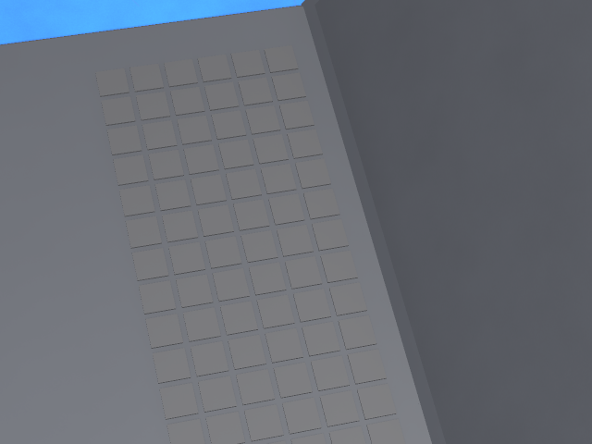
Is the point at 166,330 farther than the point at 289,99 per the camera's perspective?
No

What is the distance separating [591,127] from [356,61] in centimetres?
17.7

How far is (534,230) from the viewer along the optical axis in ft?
2.117

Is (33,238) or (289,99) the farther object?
(289,99)

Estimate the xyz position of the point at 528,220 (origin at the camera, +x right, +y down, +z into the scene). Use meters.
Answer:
(0.107, -0.001, 0.649)

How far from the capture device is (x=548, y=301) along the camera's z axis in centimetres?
63.4

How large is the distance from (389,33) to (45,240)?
20.9 centimetres

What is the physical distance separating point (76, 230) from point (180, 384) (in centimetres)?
10.0

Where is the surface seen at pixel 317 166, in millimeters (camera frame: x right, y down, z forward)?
(12, -30, 756)

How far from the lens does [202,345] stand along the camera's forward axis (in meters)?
0.699

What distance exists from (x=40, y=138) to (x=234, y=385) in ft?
0.570

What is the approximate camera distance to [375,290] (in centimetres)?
72.4

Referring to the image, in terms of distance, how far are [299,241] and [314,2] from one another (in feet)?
0.497

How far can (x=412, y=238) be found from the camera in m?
0.712

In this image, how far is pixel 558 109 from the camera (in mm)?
641

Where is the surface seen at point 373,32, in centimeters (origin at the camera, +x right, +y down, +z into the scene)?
(4.1, -10.1, 75.5)

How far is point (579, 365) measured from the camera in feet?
2.018

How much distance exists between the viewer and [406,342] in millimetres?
708

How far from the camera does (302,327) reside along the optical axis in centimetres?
70.9

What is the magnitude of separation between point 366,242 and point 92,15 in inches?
8.36
